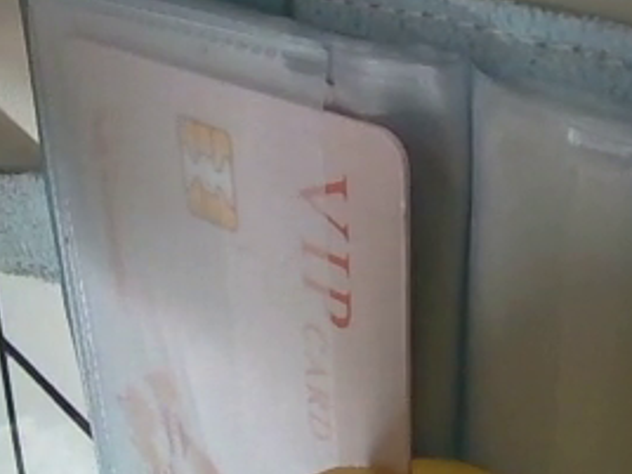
Give me the range from the camera to the surface at (371,206). Report lengths in centimetres. 8.0
The surface at (442,463) is it farther from camera than the surface at (211,423)? No.
What's the depth to the surface at (135,159)? Report lengths in centimetres. 10.7
Please report the distance between the lens and the surface at (571,324). Report lengths in centimetres. 7.5
Where along the depth axis is the surface at (496,154), counting from the camera? Report lengths in centimetres. 7.4
Quick one: depth of the surface at (3,300)? Report lengths in centimetres. 19.6
The surface at (371,206) and the surface at (3,300): distance? Report lengths in centimetres. 13.6
